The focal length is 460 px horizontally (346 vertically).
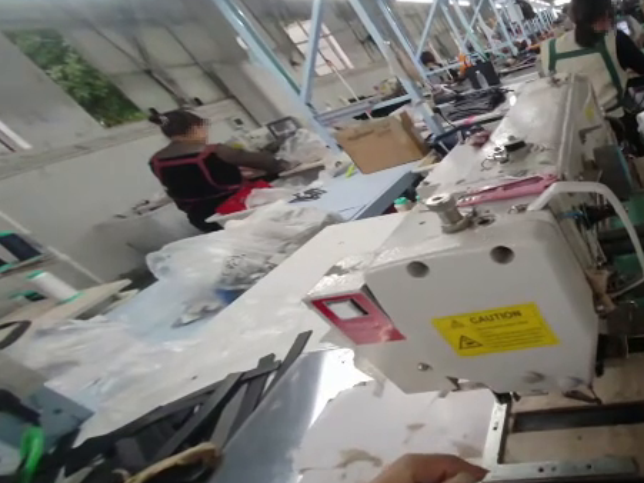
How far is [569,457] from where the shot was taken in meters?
0.31

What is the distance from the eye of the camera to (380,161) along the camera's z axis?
2.11 m

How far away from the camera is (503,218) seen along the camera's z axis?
9.34 inches

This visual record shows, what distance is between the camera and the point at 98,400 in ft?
3.09

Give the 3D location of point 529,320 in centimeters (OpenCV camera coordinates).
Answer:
(10.4, 5.9, 23.1)

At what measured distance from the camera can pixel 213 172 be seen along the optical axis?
305.5 cm

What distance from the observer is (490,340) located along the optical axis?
0.25 metres

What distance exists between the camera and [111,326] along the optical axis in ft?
4.64

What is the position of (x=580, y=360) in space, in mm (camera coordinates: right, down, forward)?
(137, 93, 235)

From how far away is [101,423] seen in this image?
2.763 feet

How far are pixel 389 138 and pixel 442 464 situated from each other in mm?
1910

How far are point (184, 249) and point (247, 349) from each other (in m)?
0.77

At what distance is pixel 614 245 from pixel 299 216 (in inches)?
44.16

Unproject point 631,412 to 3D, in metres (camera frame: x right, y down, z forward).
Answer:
(0.229, 0.186, 0.314)

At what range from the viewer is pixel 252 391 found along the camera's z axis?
0.71 m

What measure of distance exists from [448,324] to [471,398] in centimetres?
23.5
